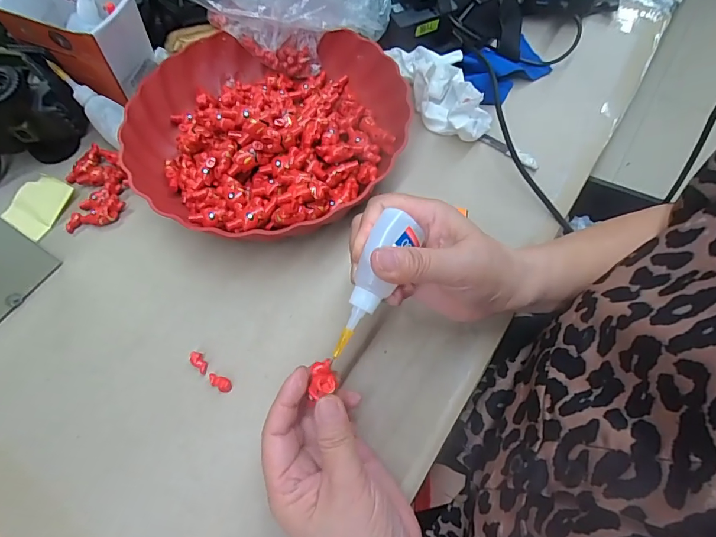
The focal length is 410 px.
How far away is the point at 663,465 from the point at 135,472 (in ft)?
0.968

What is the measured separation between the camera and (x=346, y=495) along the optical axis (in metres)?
0.216

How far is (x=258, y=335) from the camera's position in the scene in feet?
1.037

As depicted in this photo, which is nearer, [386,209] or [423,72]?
[386,209]

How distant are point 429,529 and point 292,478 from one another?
21.8cm

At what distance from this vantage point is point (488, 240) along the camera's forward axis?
25.2cm

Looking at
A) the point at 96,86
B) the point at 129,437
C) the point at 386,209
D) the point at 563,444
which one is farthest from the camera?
the point at 96,86

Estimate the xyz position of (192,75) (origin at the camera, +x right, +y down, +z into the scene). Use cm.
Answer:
(-16.6, -19.3, 41.6)

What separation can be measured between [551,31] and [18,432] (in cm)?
62.8

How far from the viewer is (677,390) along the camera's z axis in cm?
16.8

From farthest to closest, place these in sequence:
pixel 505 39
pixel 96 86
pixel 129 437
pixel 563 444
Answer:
pixel 505 39, pixel 96 86, pixel 129 437, pixel 563 444

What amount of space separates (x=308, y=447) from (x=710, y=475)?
0.644 ft

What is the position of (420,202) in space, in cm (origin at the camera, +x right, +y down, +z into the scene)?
(3.8, -4.0, 25.5)

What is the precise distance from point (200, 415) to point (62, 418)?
98 millimetres

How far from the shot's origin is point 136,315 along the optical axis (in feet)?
1.073

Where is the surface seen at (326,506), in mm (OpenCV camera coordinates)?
(-17, 125, 218)

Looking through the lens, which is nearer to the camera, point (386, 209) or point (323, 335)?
point (386, 209)

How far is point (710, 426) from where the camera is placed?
151mm

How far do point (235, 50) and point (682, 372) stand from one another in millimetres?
450

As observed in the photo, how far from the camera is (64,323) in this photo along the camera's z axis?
32.8 centimetres

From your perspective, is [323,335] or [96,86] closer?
[323,335]

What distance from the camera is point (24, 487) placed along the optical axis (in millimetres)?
271

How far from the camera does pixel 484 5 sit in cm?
46.7
